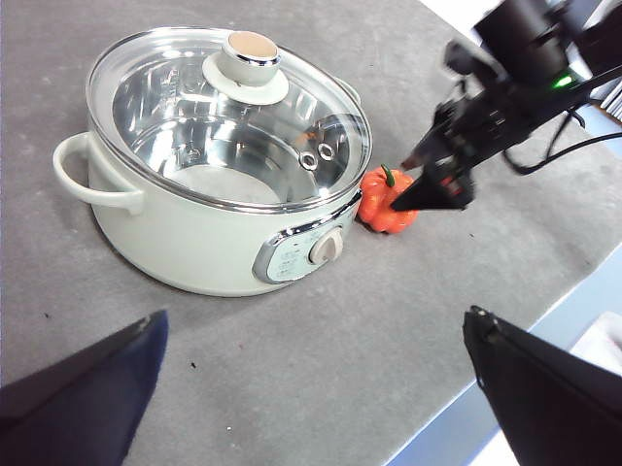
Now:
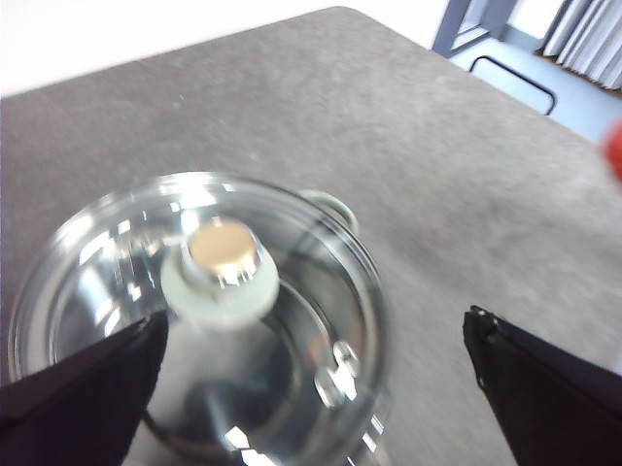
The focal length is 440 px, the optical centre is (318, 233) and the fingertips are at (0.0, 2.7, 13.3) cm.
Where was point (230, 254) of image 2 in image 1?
[257, 54]
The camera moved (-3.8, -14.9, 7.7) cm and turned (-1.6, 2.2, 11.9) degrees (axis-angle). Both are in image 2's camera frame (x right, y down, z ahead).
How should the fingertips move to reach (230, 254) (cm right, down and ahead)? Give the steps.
Same point in image 1: (257, 54)
Lens distortion: small
Corrected for the turn = (257, 54) rotated by (1.6, -2.2, -11.9) degrees = (201, 57)
Parallax in y = 57 - 254 = -197 px
Pixels from centre = 57 - 233 = -176 px
Depth = (focal length * move down - pixels from centre * move ahead) / parallax = (440 * (-14.9) - (-176) * 7.7) / (-197) = (-6556 - (-1355.2)) / (-197) = -5200.8 / (-197) = 26.4 cm
Right of the camera = (x - centre x) * depth / focal length = (230 - 318) * 26.4 / 440 = -5.3 cm
Down from the camera = (y - centre y) * depth / focal length = (254 - 233) * 26.4 / 440 = 1.3 cm
From the fingertips = (right, down, depth) - fingertips = (-5.3, 1.3, 26.4) - (0.0, 2.7, 13.3) = (-5.3, -1.4, 13.1) cm
If I closed now, would that point be between the fingertips? no
